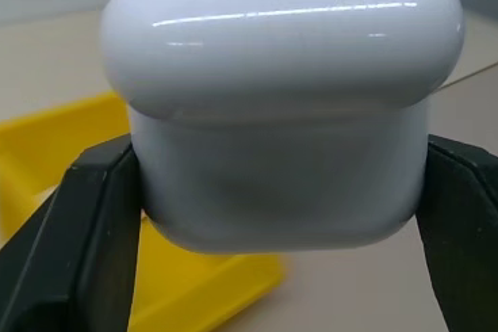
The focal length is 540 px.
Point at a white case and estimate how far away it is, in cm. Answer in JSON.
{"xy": [280, 106], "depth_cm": 7.4}
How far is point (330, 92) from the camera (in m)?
0.072
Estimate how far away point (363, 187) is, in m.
0.086
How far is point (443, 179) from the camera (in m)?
0.086
